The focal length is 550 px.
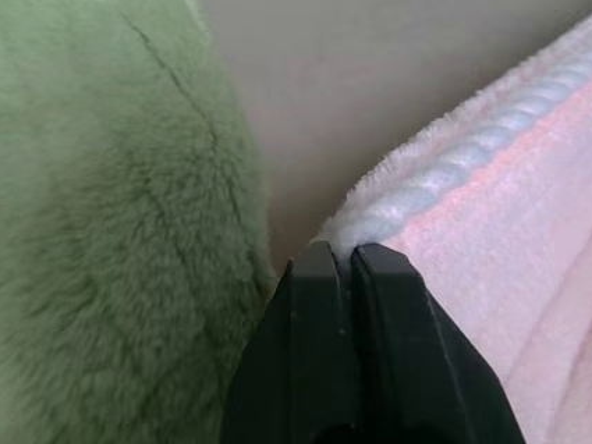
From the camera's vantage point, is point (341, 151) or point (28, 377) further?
point (341, 151)

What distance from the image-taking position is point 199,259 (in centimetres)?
9.5

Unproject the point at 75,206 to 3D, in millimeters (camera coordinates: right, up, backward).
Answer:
(-36, 3, -91)

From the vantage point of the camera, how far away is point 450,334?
0.071m

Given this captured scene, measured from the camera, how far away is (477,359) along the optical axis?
69 millimetres

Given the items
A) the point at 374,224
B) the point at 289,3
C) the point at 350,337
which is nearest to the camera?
the point at 350,337

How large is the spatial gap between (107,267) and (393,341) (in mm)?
47

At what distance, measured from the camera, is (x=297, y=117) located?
0.177 m

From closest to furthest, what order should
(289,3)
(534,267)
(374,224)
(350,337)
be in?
(350,337)
(374,224)
(534,267)
(289,3)

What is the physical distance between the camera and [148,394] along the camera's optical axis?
0.082 m

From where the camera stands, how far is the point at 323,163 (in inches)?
6.56

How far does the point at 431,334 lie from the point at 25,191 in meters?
0.068

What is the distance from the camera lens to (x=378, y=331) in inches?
2.71

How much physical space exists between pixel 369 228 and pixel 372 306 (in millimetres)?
23

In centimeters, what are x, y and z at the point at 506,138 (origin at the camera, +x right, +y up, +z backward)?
(5.2, 2.1, -13.8)

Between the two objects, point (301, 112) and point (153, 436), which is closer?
point (153, 436)

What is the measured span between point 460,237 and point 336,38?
0.111 metres

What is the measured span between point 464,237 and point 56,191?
0.085 meters

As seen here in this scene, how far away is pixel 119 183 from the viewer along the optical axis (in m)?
0.095

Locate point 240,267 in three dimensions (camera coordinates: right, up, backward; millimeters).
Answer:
(-10, -8, -97)

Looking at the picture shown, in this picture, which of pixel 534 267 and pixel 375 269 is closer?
pixel 375 269

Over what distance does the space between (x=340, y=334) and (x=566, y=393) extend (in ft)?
0.338

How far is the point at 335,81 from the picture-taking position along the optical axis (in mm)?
194
